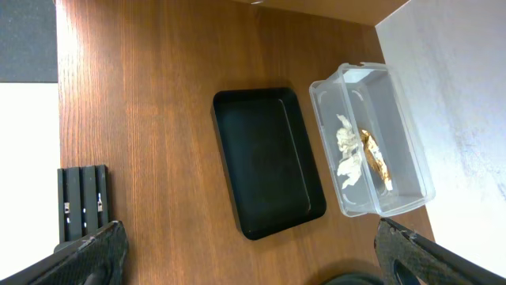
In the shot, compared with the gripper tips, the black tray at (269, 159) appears higher.
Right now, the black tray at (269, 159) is 17 inches from the gripper tips.
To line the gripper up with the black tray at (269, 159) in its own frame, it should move 1 inch right and 8 inches down.
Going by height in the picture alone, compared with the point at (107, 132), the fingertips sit lower.
